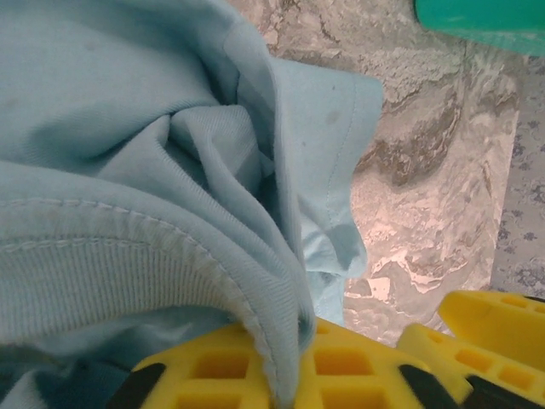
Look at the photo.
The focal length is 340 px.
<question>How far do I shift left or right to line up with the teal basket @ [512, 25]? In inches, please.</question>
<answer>4.7 inches right.</answer>
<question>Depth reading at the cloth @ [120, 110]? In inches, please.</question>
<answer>~4.3 inches.</answer>
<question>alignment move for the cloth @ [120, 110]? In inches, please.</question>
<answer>2.1 inches left, then 2.1 inches up.</answer>
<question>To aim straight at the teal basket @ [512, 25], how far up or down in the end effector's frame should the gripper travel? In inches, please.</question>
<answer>3.2 inches up.</answer>
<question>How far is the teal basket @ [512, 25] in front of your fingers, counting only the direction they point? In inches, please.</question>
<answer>~5.1 inches.</answer>
